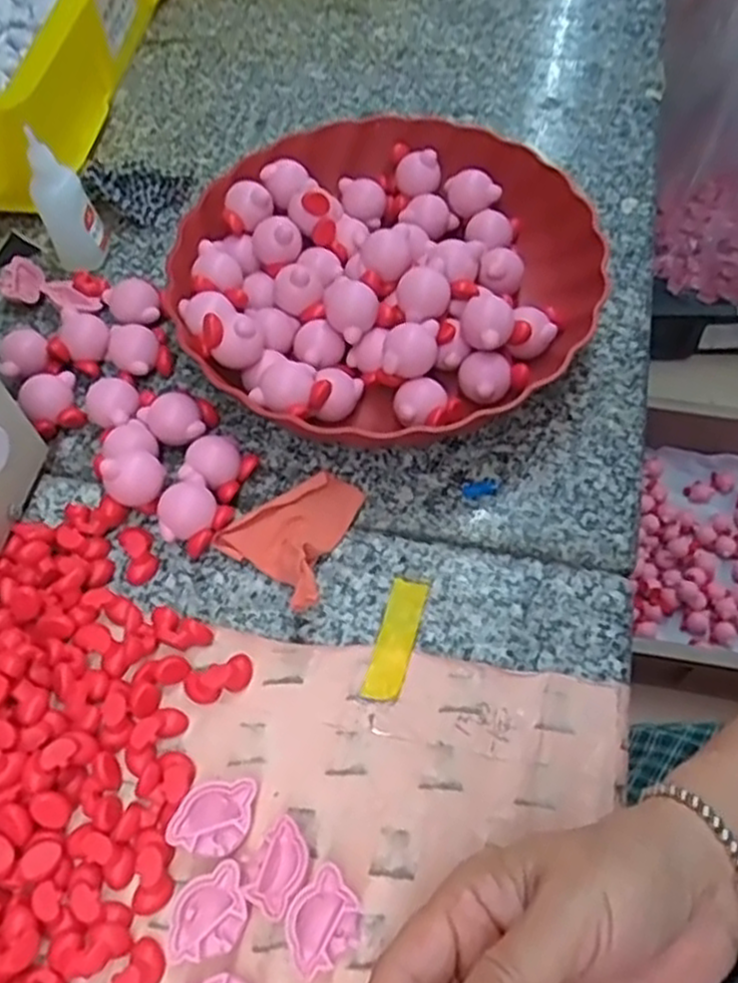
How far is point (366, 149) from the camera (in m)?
0.435
